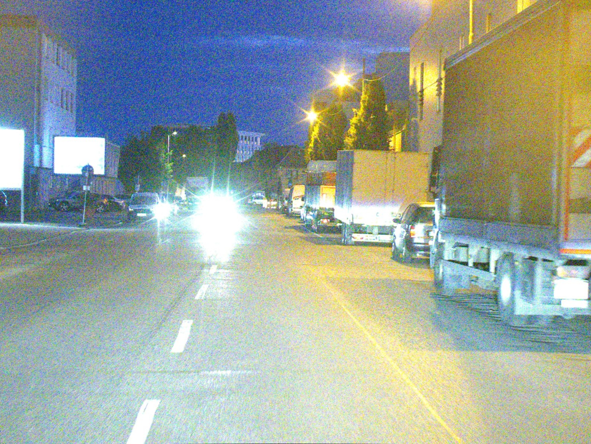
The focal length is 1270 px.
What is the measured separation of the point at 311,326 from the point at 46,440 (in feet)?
24.6

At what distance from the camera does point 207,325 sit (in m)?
15.0

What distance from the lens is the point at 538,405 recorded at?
9498mm

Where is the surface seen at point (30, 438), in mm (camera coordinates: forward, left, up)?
(7895, 1655, -1341)

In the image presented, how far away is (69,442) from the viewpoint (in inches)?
302

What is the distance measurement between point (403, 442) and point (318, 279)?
16.8 meters

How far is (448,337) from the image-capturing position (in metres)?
14.4

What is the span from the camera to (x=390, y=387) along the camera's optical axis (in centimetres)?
1017

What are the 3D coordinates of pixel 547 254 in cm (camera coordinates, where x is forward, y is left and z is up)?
(1372, -273, -34)

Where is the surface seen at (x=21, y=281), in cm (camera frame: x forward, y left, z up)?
(2294, 499, -108)

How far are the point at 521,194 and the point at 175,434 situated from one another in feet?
28.0

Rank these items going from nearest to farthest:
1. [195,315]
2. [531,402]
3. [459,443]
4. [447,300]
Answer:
[459,443] < [531,402] < [195,315] < [447,300]

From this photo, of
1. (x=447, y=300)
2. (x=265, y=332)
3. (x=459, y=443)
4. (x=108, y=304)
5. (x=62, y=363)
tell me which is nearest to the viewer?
(x=459, y=443)

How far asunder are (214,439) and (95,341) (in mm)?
5633

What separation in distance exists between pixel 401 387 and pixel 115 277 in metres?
14.4

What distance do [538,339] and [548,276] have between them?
822 millimetres

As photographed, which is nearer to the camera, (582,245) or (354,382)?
(354,382)

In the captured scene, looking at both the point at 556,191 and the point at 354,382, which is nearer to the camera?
the point at 354,382

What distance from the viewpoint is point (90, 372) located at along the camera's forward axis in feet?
35.9

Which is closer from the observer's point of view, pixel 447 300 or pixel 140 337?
pixel 140 337

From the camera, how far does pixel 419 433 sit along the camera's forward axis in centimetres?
822

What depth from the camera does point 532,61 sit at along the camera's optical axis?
15.3 metres

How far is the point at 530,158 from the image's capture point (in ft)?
50.4
